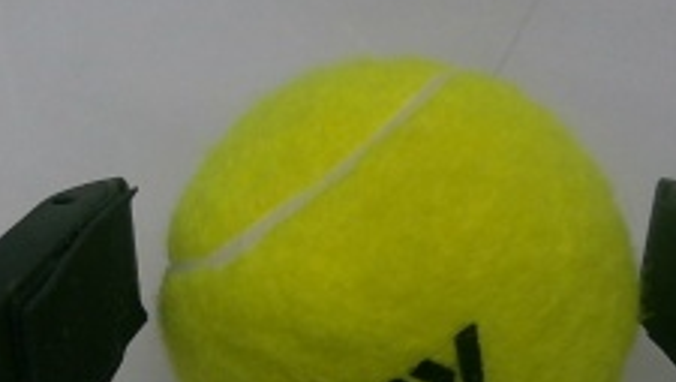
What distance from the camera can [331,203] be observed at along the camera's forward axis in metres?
0.069

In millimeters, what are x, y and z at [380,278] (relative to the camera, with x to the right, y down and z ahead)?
(4, 9, 66)

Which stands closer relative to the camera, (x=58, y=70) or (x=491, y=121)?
(x=491, y=121)

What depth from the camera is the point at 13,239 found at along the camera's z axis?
0.244 ft

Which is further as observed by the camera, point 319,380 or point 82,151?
point 82,151

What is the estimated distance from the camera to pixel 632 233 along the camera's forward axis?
5.37 inches

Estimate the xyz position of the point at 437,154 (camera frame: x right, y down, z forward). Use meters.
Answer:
(0.011, -0.004, 0.070)

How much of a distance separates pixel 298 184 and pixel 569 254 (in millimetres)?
30

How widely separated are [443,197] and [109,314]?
4.7 centimetres

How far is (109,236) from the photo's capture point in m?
0.084

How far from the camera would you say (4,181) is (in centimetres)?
15.2

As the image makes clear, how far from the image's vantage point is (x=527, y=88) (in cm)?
16.4

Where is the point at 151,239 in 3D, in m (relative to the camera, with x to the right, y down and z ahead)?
(-0.041, 0.010, 0.142)

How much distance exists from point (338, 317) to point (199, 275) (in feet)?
0.063

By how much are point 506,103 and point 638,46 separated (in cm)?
12.4

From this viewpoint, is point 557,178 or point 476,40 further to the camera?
point 476,40

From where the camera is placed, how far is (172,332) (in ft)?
0.232

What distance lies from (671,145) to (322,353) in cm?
12.0

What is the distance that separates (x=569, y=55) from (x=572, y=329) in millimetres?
117

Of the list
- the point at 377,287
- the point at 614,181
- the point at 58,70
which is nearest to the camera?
the point at 377,287

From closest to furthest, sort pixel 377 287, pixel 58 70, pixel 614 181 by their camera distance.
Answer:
1. pixel 377 287
2. pixel 614 181
3. pixel 58 70

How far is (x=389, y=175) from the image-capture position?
0.069 meters

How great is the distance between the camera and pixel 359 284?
66 mm
